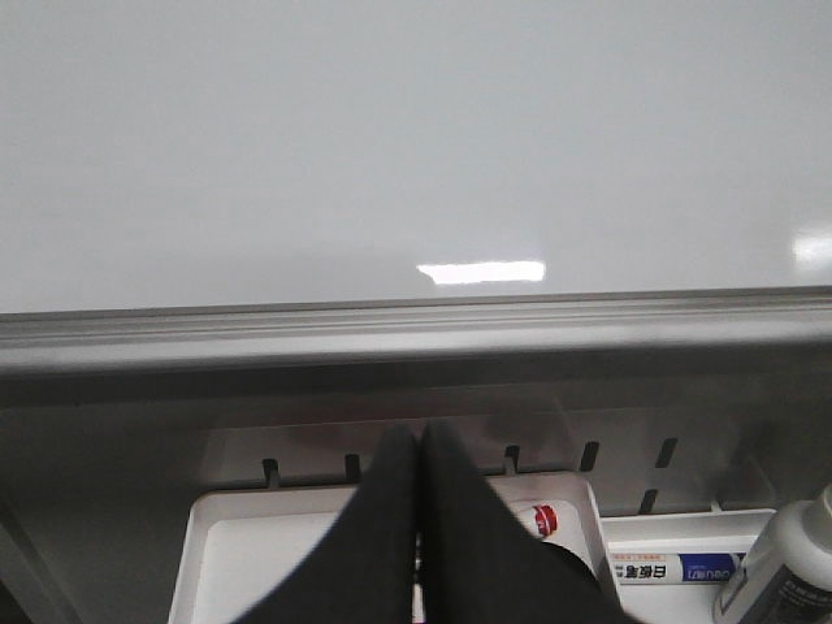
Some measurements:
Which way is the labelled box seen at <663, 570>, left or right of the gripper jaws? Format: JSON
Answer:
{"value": "right"}
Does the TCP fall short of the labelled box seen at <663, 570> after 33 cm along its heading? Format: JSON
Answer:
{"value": false}
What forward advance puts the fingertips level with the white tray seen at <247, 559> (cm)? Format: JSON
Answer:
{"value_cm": 14.9}
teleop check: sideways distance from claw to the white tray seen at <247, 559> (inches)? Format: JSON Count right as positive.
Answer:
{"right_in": -3.2}
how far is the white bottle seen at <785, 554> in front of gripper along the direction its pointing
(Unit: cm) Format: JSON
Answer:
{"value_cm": 11.9}
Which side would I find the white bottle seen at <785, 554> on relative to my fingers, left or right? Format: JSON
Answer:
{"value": "right"}
